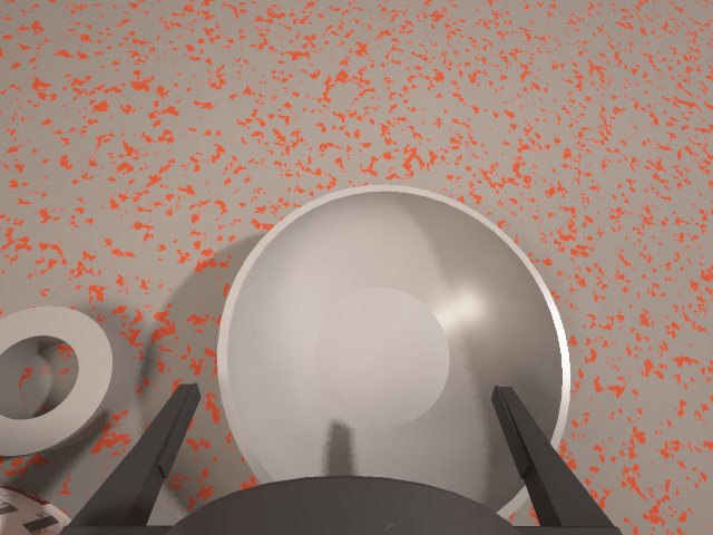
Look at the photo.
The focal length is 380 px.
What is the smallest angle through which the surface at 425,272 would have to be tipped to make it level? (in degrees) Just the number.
34
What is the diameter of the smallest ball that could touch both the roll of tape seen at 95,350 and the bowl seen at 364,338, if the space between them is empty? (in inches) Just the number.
1.9
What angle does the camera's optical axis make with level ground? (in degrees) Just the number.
68
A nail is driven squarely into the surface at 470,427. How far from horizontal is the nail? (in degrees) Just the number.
54
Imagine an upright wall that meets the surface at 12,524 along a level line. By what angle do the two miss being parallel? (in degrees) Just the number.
9
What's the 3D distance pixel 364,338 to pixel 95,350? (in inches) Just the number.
4.6
